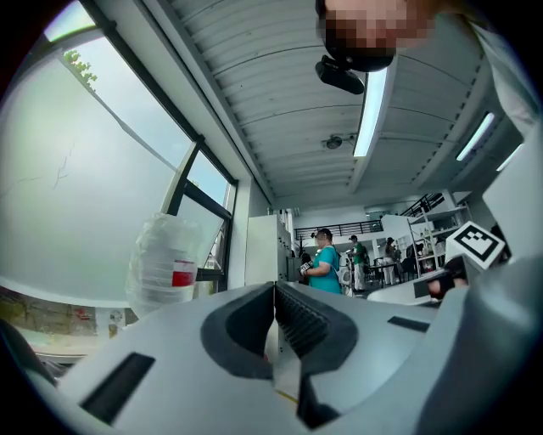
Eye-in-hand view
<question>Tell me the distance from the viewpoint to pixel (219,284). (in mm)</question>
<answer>1445</answer>
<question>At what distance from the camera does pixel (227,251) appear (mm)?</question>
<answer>1594</answer>
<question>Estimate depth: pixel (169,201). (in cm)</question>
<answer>87.5</answer>
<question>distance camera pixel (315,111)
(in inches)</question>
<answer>49.0</answer>
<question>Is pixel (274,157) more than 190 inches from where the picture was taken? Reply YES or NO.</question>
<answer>NO</answer>
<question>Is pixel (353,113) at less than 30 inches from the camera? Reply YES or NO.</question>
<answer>NO</answer>
